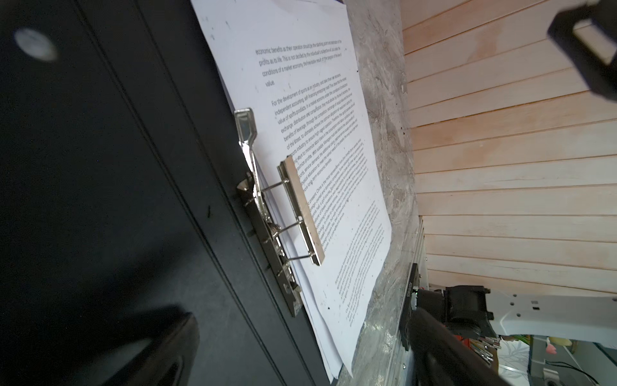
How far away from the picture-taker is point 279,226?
0.133 metres

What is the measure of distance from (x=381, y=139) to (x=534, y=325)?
38.4 cm

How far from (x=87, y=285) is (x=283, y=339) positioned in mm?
114

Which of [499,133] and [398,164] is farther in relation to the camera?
[499,133]

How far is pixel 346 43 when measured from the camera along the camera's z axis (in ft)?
0.806

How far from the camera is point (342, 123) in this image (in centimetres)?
23.1

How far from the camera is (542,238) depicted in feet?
1.977

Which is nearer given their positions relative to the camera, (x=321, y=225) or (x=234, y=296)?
(x=234, y=296)

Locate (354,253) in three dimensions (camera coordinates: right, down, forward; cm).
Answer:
(6.0, 5.9, 24.8)

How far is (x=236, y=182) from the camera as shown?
0.118 metres

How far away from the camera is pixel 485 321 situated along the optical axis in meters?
0.397

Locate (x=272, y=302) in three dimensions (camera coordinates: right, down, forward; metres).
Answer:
(-0.019, 0.062, 0.138)

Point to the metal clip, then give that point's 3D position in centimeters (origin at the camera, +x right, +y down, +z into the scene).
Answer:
(300, 210), at (-0.1, 0.7, 12.6)

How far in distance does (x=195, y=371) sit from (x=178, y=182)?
0.262 feet

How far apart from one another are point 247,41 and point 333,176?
12.3 cm

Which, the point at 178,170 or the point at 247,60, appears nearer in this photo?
the point at 178,170

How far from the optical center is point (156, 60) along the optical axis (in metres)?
0.088

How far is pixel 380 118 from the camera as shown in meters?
0.355
